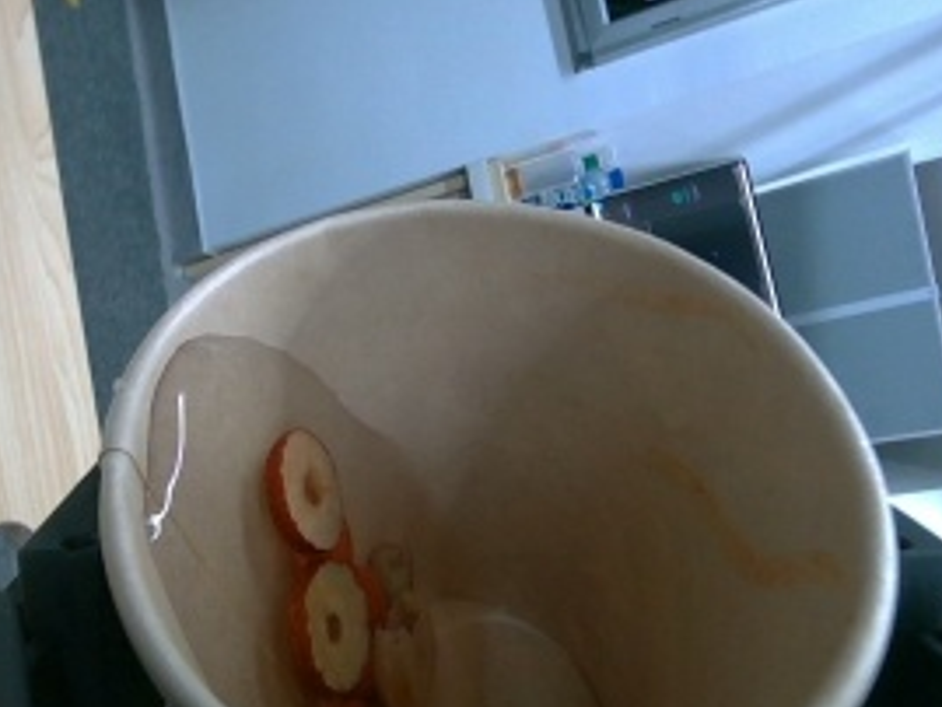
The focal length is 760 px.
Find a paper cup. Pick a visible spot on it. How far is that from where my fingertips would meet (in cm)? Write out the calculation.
Where the fingertips would meet: at (443, 457), depth ≈ 11.2 cm
Paper cup: at (572, 411), depth ≈ 11.3 cm
Forward = object depth - fingertip depth = 11.3 - 11.2 = 0.1 cm
Right of the fingertips ≈ 1.9 cm
Down from the fingertips ≈ -0.7 cm
Straight-line distance = √(forward² + right² + down²) = √(0.1² + 1.9² + (-0.7)²) = 2.0 cm
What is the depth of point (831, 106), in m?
1.461
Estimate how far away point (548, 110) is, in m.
1.387
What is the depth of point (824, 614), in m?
0.072
